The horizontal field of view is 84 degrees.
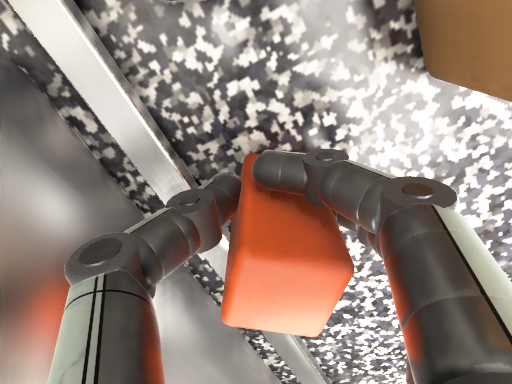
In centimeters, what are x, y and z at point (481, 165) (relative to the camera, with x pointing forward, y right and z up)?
(14.6, 11.6, 1.4)

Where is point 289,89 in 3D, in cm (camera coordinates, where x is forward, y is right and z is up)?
(13.1, 1.6, 4.7)

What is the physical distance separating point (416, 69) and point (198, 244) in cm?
11.9

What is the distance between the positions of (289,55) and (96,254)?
10.7 cm

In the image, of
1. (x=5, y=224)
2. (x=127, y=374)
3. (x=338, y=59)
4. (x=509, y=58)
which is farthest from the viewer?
(x=338, y=59)

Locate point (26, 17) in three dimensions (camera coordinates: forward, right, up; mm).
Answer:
(110, -89, 68)

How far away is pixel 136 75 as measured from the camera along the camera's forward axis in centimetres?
13.1

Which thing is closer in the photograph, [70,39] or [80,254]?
[80,254]

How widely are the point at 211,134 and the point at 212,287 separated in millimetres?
112

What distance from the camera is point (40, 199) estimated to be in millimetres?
113

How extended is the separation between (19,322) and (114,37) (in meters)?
0.12

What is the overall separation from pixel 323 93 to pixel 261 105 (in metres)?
0.03

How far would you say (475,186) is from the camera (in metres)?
0.15

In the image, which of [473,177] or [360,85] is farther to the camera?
[473,177]

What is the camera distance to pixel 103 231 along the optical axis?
135mm

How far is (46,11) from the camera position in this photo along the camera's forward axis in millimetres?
109

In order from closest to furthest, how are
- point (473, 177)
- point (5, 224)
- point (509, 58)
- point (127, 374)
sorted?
1. point (127, 374)
2. point (509, 58)
3. point (5, 224)
4. point (473, 177)

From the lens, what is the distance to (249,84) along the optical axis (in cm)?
13.1

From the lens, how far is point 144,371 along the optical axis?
55 millimetres

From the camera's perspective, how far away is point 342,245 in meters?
0.09

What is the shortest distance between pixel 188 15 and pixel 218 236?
9.2 cm

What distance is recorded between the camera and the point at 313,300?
9.2 cm

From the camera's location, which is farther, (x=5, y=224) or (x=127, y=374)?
(x=5, y=224)
